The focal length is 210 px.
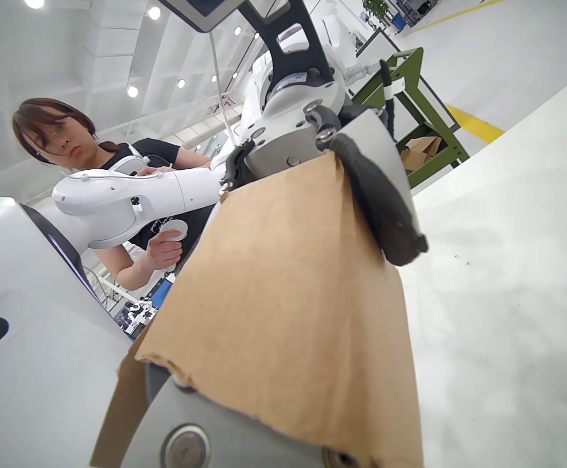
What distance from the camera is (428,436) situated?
20.8cm

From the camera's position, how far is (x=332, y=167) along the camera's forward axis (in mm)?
73

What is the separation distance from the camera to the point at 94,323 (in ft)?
0.900

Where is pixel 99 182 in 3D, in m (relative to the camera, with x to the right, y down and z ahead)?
(-0.299, -0.074, 0.346)

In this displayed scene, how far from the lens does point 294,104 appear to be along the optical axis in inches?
5.16

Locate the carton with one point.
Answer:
(287, 288)

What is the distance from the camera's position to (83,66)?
9.581 ft

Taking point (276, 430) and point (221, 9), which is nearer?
point (276, 430)

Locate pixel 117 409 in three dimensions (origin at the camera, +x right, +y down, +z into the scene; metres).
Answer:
(-0.047, 0.055, 0.058)

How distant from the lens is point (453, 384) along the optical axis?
0.220 m

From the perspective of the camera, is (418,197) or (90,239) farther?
(418,197)

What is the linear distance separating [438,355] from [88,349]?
45.2 cm

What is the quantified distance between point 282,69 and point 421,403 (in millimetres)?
383

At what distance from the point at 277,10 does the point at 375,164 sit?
13.6 cm

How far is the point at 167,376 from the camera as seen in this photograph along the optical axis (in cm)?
6.2

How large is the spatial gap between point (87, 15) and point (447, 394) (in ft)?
15.608

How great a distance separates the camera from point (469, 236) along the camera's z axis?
0.302 m

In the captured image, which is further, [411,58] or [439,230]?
[411,58]
